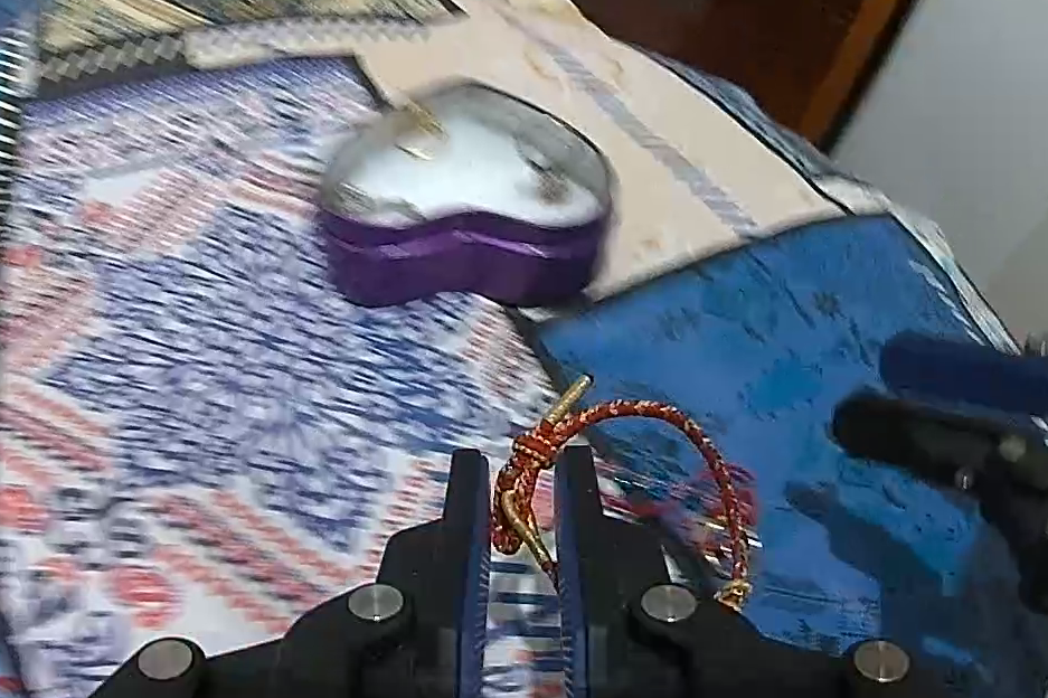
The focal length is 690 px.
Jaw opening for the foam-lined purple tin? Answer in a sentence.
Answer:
That'd be about 10 centimetres.
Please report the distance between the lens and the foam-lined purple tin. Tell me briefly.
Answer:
Approximately 21 centimetres.
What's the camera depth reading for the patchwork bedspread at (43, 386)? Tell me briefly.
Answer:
Around 17 centimetres.
